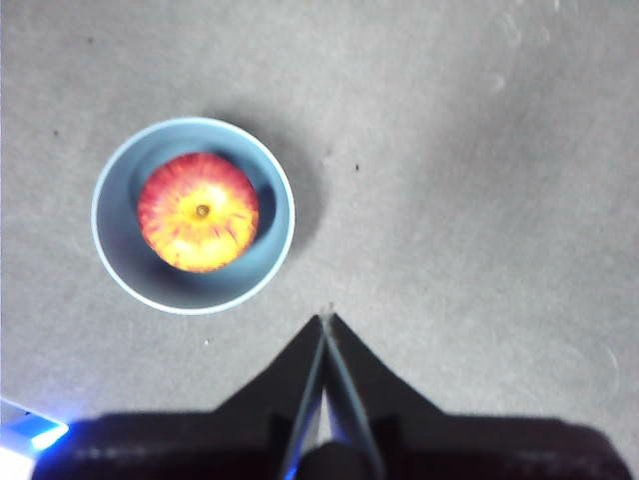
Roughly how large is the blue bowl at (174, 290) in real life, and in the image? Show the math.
True size ≈ 12.1 cm
Edges: (91, 216), (294, 216)
Size in pixels = 294 − 91 = 203 px
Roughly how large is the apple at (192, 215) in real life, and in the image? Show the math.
True size ≈ 7.1 cm
Edges: (149, 244), (247, 179)
Size in pixels = √((247 − 149)² + (244 − 179)²) = 118 px
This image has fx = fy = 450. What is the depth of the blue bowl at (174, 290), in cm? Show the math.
Distance from the camera = focal length × true size / size in pixels = 450 × 12.1 / 203 = 26.8 cm
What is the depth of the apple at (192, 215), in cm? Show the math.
Distance from the camera = focal length × true size / size in pixels = 450 × 7.1 / 118 = 27.1 cm
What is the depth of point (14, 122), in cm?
32.3
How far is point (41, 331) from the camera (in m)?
0.319
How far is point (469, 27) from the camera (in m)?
0.355
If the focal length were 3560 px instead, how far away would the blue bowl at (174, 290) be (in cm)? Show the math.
Distance from the camera = focal length × true size / size in pixels = 3560 × 12.1 / 203 = 212.2 cm
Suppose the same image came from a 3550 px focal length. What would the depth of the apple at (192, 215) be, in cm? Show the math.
Distance from the camera = focal length × true size / size in pixels = 3550 × 7.1 / 118 = 213.6 cm
